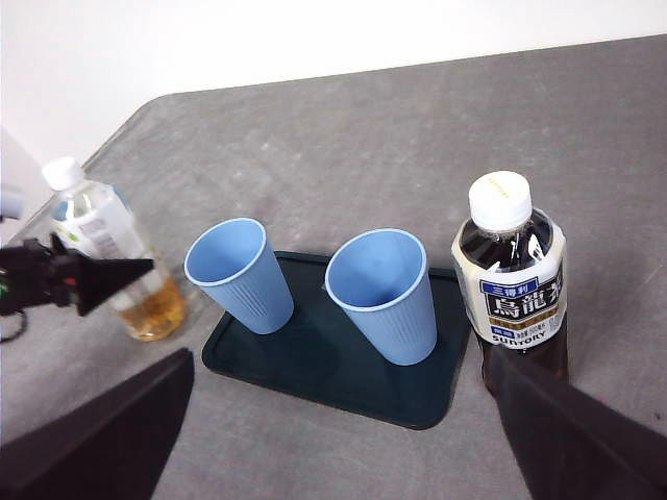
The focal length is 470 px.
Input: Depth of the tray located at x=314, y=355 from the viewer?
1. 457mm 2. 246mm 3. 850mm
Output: 1
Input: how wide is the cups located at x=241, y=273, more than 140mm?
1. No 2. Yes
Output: 1
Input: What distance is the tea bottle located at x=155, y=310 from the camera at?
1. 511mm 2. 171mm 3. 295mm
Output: 1
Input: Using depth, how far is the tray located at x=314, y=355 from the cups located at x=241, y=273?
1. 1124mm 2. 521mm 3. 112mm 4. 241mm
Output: 3
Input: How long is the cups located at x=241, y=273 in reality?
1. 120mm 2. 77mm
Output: 1
